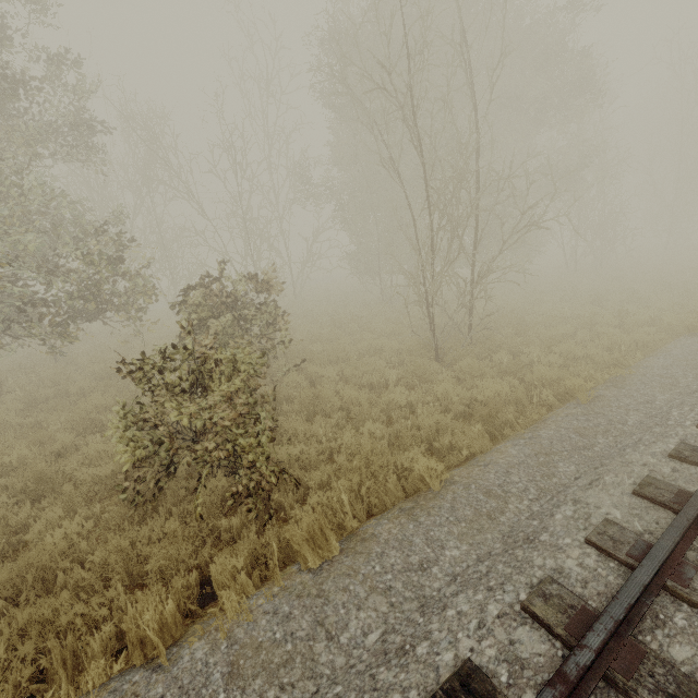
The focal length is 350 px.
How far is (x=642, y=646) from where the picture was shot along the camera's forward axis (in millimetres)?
2326

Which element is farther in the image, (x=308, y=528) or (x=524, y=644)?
(x=308, y=528)

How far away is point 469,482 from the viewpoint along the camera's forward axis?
4367 millimetres

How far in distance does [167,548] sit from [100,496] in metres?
2.63

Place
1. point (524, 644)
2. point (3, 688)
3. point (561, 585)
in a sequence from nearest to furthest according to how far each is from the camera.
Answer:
point (524, 644), point (561, 585), point (3, 688)

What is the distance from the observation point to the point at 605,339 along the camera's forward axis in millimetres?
8820

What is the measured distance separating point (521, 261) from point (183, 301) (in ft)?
51.5

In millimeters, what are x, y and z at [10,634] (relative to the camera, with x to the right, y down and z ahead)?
(-3036, 2557, 3129)

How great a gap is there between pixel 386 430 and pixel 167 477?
3.52 m

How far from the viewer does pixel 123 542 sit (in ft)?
13.1

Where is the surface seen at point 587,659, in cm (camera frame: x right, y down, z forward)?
(146, 190, 214)

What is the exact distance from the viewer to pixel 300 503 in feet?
16.2

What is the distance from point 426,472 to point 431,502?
529 millimetres

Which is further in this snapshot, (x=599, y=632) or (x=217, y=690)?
(x=217, y=690)

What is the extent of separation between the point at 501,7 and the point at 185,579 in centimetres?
2424

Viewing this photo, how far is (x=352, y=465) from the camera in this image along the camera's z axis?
184 inches

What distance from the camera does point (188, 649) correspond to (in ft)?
9.41

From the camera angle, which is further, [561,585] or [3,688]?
[3,688]

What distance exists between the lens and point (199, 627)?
299cm

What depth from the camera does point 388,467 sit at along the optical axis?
4.93 meters

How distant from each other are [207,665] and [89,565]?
1.91m

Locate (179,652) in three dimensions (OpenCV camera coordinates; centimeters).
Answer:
(-139, 249, 286)

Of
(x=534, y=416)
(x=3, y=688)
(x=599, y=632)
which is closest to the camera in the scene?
(x=599, y=632)
